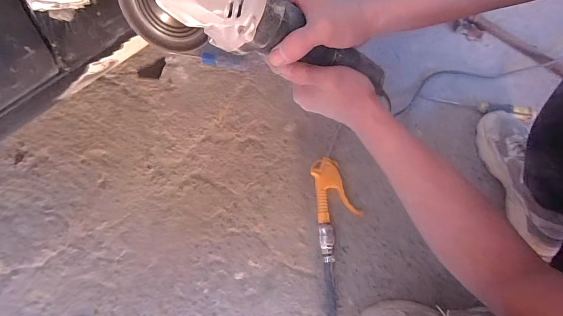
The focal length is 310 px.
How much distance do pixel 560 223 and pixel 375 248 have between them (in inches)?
11.83

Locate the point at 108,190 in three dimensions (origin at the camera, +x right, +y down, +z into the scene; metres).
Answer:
(-0.317, 0.060, 0.574)

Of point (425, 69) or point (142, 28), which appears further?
point (425, 69)

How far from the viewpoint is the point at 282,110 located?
0.661m

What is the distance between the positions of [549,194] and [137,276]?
0.695 m

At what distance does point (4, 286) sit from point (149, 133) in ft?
1.112

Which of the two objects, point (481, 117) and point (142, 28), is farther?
point (481, 117)

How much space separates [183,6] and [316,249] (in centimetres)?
44.4

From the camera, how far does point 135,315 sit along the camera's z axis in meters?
0.511

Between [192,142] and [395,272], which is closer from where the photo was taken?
[395,272]

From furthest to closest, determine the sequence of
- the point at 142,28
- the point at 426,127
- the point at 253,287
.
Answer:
the point at 426,127
the point at 253,287
the point at 142,28

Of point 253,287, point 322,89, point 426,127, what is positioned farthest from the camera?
point 426,127

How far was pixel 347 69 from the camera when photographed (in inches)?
13.37

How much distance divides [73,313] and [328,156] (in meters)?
0.515

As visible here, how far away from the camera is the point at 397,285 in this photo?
54.9cm

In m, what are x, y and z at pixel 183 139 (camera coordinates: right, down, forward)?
(-0.195, -0.036, 0.622)

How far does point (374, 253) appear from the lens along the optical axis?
56.9 centimetres

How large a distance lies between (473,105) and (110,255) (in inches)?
30.70

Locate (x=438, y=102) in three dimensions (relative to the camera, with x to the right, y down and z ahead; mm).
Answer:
(344, -122, 688)

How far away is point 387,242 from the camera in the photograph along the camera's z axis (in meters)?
0.580

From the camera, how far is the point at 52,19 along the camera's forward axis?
0.264 m

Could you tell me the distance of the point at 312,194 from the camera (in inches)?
23.61

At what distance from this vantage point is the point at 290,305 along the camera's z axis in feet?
1.724
